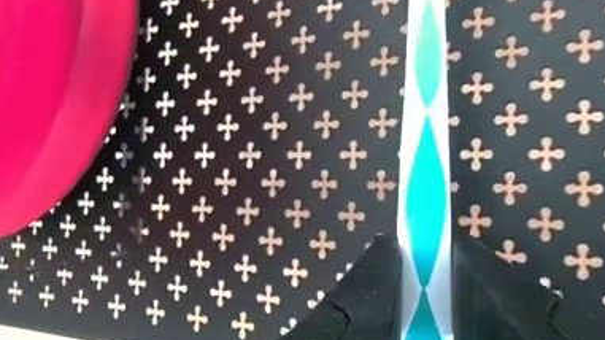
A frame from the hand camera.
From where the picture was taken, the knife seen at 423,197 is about 11cm away.
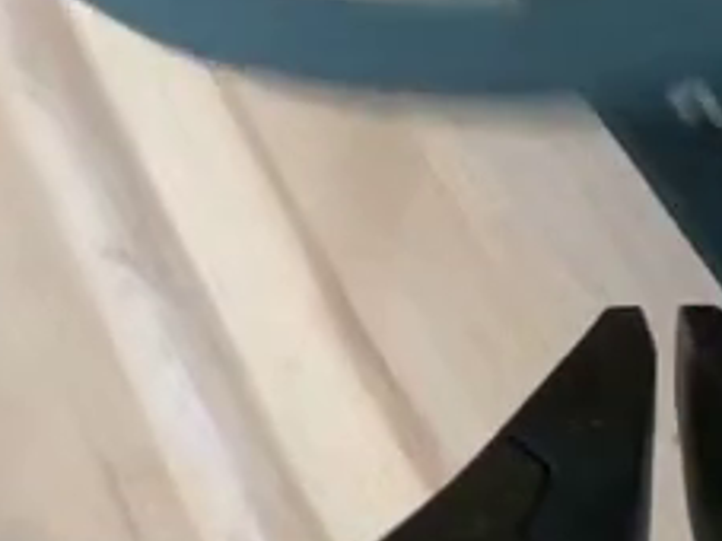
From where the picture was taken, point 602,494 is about 6cm away.
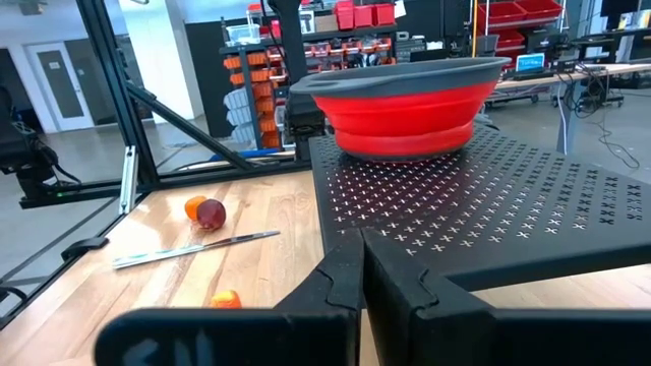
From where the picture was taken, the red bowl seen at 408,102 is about 26cm away.
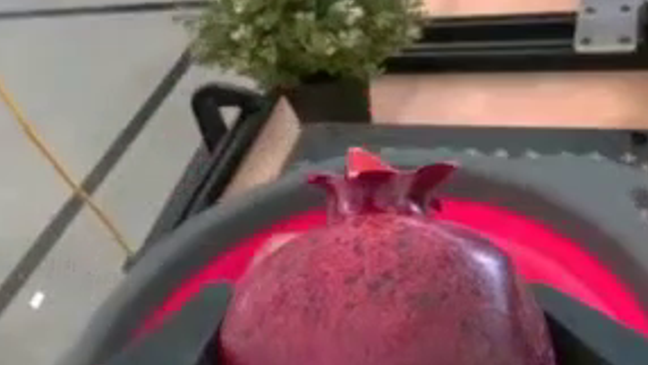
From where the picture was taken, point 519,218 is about 27cm away.
